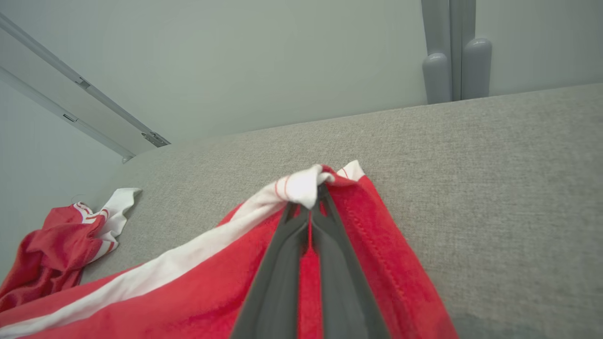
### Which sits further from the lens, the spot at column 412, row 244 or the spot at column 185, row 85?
spot at column 185, row 85

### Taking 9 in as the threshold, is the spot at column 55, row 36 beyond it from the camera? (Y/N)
Y

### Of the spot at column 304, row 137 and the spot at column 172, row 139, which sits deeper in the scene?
spot at column 172, row 139

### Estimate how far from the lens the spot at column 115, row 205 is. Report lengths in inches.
10.3

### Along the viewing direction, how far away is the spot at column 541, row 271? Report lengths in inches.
3.2

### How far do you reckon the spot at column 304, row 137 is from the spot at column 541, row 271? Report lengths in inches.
6.6

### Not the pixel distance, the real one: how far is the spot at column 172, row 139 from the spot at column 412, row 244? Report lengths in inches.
34.4

